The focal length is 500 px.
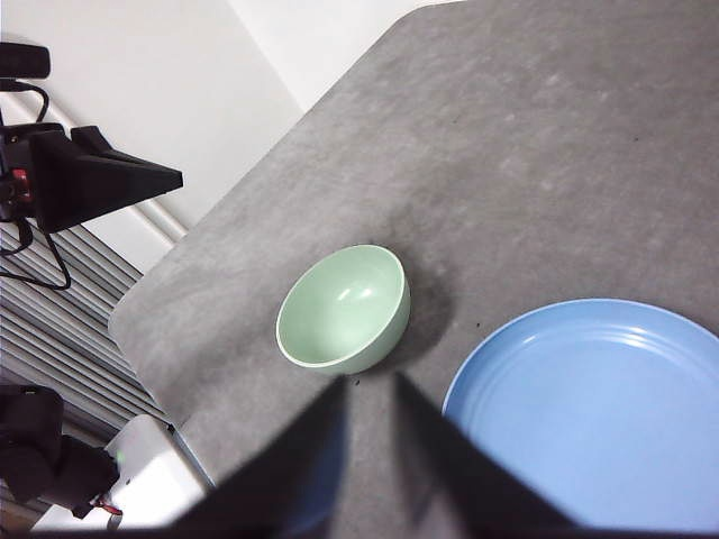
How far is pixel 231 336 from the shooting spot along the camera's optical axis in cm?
59.5

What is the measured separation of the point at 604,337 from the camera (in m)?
0.369

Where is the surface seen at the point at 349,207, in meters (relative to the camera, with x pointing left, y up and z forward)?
(0.024, 0.078, 0.645)

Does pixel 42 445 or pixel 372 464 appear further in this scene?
pixel 42 445

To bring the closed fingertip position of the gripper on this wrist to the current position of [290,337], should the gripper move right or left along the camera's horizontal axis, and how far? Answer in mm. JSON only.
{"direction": "left", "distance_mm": 76}

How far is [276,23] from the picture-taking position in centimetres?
118.5

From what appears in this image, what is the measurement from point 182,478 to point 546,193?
449 mm

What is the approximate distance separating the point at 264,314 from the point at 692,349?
42.3 centimetres

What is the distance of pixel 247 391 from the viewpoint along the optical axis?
1.720ft

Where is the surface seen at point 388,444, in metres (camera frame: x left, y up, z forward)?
(-0.016, -0.142, 0.408)

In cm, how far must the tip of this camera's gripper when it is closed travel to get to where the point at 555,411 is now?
27.5

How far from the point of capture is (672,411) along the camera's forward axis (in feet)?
1.061

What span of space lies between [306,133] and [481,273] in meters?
0.478

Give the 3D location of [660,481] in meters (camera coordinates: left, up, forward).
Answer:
(-0.174, -0.128, 0.303)

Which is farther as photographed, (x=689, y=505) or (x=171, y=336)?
(x=171, y=336)

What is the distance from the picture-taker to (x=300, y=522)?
0.240 feet

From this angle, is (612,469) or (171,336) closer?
(612,469)

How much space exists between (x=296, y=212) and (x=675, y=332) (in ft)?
1.593

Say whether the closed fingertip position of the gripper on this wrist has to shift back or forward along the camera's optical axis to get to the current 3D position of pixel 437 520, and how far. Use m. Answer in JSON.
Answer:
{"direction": "back", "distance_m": 0.047}

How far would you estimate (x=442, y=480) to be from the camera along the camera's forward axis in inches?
3.04

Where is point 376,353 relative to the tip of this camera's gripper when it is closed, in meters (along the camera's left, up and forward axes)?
(-0.006, -0.043, 0.308)

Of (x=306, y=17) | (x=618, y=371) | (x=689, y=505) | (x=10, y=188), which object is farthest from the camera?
(x=306, y=17)

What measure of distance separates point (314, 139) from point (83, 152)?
0.496 metres

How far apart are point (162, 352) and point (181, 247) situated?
0.683ft

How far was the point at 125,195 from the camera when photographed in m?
0.336

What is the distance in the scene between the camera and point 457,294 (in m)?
0.470

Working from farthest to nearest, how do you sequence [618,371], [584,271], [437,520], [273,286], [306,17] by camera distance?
[306,17]
[273,286]
[584,271]
[618,371]
[437,520]
